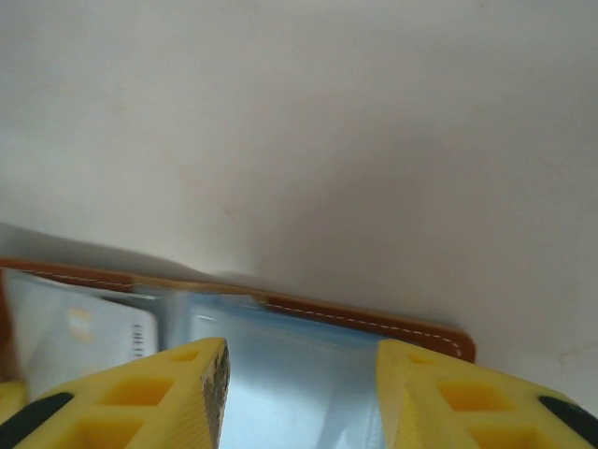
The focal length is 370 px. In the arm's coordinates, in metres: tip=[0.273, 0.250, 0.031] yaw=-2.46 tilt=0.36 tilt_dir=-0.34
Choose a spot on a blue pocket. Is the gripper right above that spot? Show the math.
Blue pocket: pixel (299, 364)
Spot straight below the gripper: (310, 335)
Gap right in the picture ≈ -0.003 m
Gap up in the picture ≈ -0.009 m
Picture right, in the arm's axes = (cos(yaw), sin(yaw)) = (cos(-2.46), sin(-2.46)) = (-0.777, -0.630)
Picture up, in the arm's axes = (-sin(yaw), cos(yaw)) = (0.630, -0.777)
Move = gap right * picture right + gap up * picture up = -0.003 * (-0.777, -0.630) + (-0.009) * (0.630, -0.777) = (-0.003, 0.009) m
Goal = tip + move = (0.273, 0.250) + (-0.003, 0.009) = (0.270, 0.259) m
Length of the move = sqrt((-0.003)^2 + 0.009^2) = 0.009 m
Lined up (within 0.02 m)? 0.009 < 0.02, so yes
